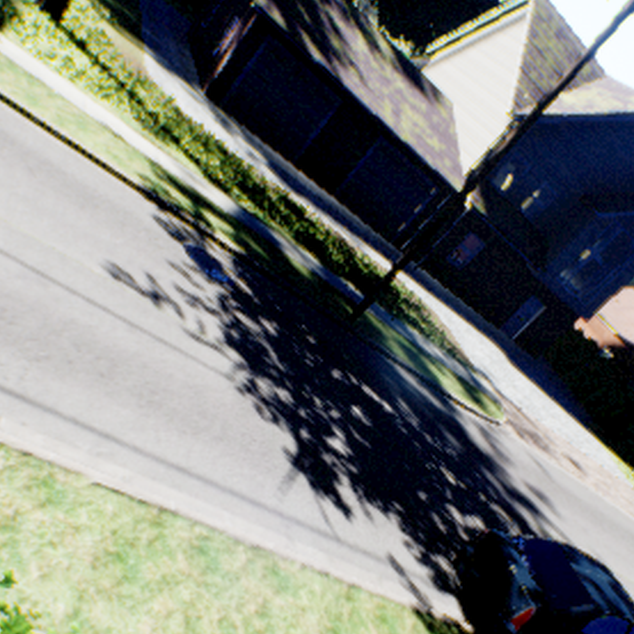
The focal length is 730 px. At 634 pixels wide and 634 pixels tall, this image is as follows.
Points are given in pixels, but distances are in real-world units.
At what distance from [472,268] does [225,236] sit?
19.4 m

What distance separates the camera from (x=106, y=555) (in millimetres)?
6424

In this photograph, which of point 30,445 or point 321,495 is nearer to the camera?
point 30,445

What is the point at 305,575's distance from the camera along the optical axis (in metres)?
8.20

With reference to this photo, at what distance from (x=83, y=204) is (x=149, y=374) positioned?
4.21 m

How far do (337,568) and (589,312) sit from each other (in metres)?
28.7

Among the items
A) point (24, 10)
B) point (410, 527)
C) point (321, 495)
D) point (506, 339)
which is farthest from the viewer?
point (506, 339)

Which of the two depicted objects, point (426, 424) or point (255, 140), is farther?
point (255, 140)

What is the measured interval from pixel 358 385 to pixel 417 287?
561 inches

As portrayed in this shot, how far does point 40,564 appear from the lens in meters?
5.86

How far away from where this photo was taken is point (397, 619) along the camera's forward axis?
8753 mm

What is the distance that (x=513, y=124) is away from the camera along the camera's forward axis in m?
30.6

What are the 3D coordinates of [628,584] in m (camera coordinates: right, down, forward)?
(7.90, 6.79, 17.34)

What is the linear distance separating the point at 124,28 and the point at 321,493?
21.2 meters

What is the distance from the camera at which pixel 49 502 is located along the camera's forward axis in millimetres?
6502

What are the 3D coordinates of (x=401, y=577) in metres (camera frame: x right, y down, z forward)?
(1.21, 3.74, 9.93)

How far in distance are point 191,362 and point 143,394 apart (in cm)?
163

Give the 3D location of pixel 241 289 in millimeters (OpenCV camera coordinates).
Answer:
(-1454, -428, 14758)

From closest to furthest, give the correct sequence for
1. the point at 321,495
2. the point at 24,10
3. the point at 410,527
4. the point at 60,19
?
the point at 321,495
the point at 410,527
the point at 24,10
the point at 60,19

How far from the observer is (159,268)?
12.7 metres

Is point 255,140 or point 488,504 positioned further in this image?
point 255,140

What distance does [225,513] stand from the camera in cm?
835

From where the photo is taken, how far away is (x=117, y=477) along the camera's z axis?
300 inches
